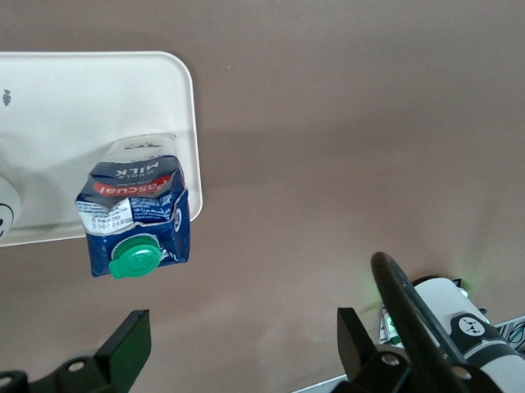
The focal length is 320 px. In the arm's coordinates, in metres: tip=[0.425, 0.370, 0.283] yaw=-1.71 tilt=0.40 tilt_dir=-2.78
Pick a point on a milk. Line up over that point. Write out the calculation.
Milk: pixel (136, 216)
Going straight down, the gripper lands at: (208, 147)
Gap right in the picture: about -0.058 m
Gap up in the picture: about 0.020 m (measured parallel to the ground, though from here the point appears below the landing spot)
Picture right, in the arm's axes = (cos(yaw), sin(yaw)) = (cos(-1.71), sin(-1.71)) = (-0.139, -0.990)
Picture up, in the arm's axes = (-sin(yaw), cos(yaw)) = (0.990, -0.139)
Move = gap right * picture right + gap up * picture up = -0.058 * (-0.139, -0.990) + 0.020 * (0.990, -0.139) = (0.028, 0.055) m
Goal = tip + move = (0.425, 0.370) + (0.028, 0.055) = (0.453, 0.425) m
Length of the move = sqrt(0.028^2 + 0.055^2) = 0.062 m
Lined up before the move (within 0.02 m)? 0.062 >= 0.02, so no
